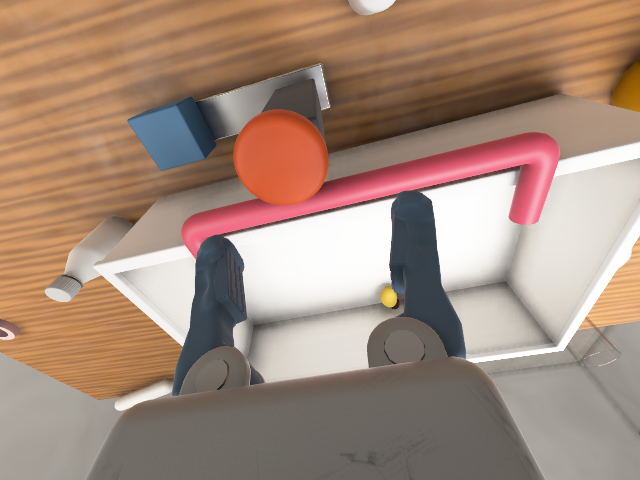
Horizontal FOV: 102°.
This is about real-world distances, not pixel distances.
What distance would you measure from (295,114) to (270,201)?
42 millimetres

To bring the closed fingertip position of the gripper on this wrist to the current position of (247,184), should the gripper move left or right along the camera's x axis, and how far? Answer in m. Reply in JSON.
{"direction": "left", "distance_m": 0.031}

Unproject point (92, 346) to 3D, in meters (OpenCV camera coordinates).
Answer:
(-0.488, 0.228, 0.556)

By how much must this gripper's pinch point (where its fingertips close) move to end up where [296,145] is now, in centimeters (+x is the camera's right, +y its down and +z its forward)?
(-0.6, -3.7, -1.0)

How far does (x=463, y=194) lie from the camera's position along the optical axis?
199 mm

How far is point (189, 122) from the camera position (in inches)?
9.33

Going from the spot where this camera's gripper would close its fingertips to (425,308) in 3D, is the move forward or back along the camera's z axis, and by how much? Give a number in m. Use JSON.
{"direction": "back", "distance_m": 0.053}

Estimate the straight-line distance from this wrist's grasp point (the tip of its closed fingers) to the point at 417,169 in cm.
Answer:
9.5

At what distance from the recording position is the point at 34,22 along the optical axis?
0.228 m

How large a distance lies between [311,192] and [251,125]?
3.9 cm

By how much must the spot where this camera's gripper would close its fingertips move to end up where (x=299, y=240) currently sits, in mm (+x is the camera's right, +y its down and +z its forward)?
(-26, 5, 256)

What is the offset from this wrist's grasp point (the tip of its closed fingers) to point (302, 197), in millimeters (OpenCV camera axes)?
(-5, -17, 6)

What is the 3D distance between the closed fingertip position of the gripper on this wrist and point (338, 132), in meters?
0.208

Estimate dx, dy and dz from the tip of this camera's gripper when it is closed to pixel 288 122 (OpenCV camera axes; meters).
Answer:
(-0.009, -0.045, -0.016)

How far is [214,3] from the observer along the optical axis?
22.3 cm

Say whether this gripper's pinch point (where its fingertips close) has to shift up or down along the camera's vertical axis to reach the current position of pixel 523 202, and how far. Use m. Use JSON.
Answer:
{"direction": "up", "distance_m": 0.024}

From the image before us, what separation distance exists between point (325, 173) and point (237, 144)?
0.041 m

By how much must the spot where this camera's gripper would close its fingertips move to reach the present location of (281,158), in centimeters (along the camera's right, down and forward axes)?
(-1.3, -3.3, -0.7)

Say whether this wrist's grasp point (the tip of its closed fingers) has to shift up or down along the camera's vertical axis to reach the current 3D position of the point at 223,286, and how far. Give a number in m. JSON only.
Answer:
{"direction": "down", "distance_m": 0.021}

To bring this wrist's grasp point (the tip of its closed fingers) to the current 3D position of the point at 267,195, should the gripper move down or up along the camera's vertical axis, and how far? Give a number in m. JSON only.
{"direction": "up", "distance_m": 0.018}
